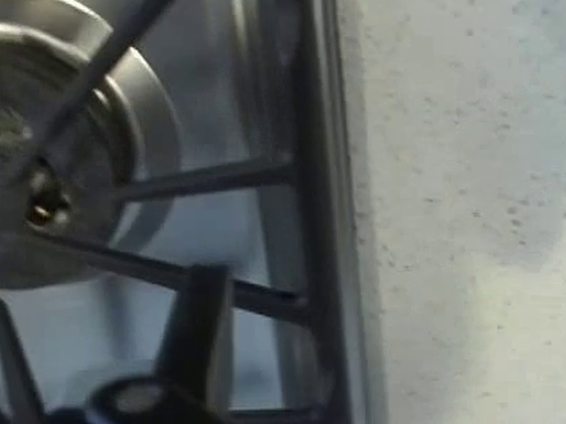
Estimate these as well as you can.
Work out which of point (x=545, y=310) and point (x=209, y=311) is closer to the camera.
point (x=209, y=311)
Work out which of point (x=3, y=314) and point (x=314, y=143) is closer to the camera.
point (x=314, y=143)
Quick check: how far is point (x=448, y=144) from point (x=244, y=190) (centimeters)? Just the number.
9
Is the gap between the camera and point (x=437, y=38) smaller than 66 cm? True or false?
true
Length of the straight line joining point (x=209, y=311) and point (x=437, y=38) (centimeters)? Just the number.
29
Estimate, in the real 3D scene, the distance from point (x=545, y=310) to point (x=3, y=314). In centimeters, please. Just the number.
26
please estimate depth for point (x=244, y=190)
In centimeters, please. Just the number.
45
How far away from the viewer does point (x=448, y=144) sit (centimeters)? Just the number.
44
